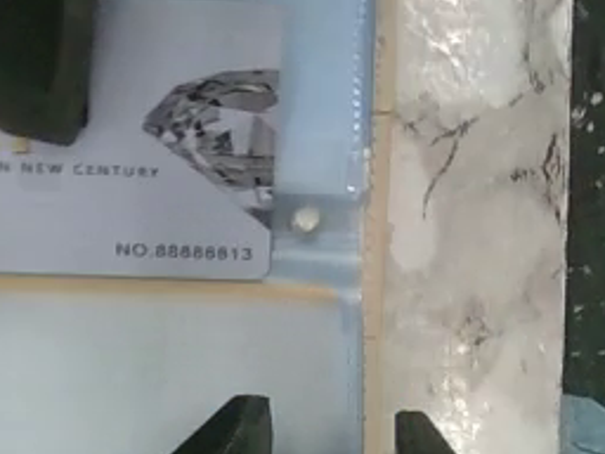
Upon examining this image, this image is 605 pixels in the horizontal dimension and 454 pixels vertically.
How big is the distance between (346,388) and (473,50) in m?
0.071

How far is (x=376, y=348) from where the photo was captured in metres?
0.182

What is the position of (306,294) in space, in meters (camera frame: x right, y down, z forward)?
(0.001, 0.013, 0.177)

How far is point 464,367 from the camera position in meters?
0.184

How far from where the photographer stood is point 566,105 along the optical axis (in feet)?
0.606

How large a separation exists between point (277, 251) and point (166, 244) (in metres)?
0.021

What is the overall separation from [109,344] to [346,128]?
0.060 meters

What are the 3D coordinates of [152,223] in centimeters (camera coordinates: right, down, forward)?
(-2.7, 0.0, 16.9)

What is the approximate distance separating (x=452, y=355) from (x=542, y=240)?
0.030m

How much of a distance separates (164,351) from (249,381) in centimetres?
1.7

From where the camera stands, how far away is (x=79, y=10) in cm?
13.4

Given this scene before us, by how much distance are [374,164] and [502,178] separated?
0.085 ft

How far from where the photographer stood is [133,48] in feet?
0.517

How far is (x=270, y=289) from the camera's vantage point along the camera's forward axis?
0.176 m

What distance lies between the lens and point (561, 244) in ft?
0.606

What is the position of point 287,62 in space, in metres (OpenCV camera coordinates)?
(-0.003, -0.030, 0.176)

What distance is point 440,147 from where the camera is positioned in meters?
0.183

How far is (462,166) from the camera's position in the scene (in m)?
0.183
